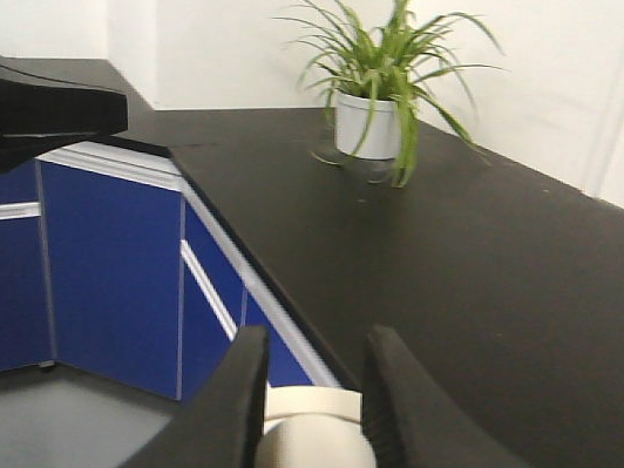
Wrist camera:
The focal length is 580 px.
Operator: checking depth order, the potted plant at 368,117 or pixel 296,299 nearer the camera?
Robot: Pixel 296,299.
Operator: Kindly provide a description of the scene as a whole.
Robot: The scene is an indoor space with a long dark surface running alongside a pale wall, on which a plant with long, narrow leaves stands in a white pot. Blue panels with light-coloured edges lie beneath the surface, above a grey floor. A dark, smooth object extends in from the left, and dark gripper fingers are visible at the bottom near a pale rounded object.
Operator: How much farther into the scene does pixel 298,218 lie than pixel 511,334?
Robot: 242 millimeters.
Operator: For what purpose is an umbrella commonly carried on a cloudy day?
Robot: It is carried to keep a person dry in the event of rain.
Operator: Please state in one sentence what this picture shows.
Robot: The picture shows a dark countertop with a leafy green plant in a white pot, blue panels below the counter, and a pale rounded object between dark gripper fingers at the bottom edge.
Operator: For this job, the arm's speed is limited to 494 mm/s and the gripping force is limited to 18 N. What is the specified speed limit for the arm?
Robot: 494 mm/s
